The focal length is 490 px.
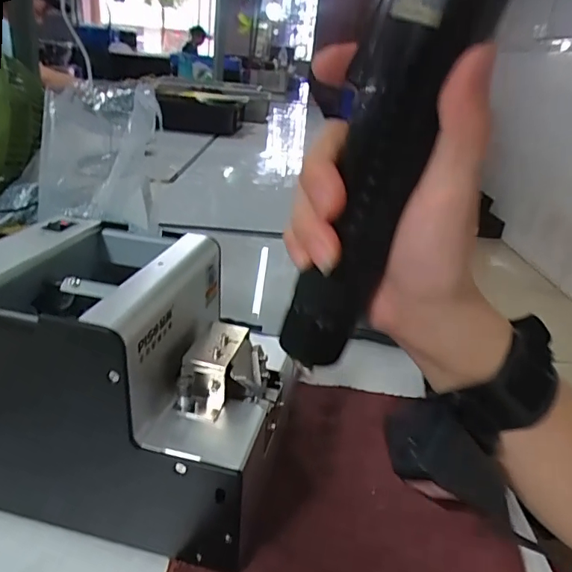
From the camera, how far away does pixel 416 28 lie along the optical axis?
0.166 metres

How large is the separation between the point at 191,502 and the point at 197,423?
38 mm

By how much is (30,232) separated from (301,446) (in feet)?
0.742

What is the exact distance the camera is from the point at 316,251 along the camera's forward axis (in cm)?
20.0

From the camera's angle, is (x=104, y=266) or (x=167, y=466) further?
(x=104, y=266)

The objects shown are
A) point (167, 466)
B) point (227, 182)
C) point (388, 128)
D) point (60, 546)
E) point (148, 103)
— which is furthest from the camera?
point (227, 182)

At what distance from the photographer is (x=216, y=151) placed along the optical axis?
1.465 metres

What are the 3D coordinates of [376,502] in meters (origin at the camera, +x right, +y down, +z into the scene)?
(0.058, 0.138, 0.315)

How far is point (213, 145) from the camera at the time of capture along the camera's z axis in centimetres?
144.3

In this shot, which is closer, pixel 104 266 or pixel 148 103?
pixel 104 266

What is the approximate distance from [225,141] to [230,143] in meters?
0.024

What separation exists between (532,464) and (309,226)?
215 mm

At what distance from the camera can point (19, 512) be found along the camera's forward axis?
0.925 ft

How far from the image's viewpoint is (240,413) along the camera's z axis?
0.273m

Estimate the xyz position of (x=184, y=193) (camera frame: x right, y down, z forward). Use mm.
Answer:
(-309, -279, 1496)

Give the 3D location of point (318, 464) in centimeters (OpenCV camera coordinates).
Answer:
(2.2, 12.1, 33.6)

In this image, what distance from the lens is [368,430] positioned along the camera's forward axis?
37.0cm

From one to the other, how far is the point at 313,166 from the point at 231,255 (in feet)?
1.580

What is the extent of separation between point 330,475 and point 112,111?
35.7 cm

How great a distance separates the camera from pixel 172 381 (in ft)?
0.936

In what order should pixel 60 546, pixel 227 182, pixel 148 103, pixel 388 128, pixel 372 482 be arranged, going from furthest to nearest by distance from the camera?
pixel 227 182 > pixel 148 103 > pixel 372 482 > pixel 60 546 > pixel 388 128

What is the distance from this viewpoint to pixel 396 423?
0.763 ft
